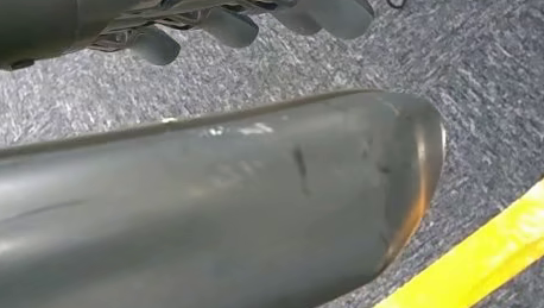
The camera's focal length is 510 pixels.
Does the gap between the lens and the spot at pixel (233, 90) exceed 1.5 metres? No
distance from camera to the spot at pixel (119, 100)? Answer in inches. 33.8 inches
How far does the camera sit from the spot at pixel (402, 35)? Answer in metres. 0.682 metres
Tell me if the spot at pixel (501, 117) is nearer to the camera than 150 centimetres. Yes
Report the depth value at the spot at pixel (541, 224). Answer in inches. 22.3 inches
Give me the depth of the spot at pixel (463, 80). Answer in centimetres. 63.5 centimetres
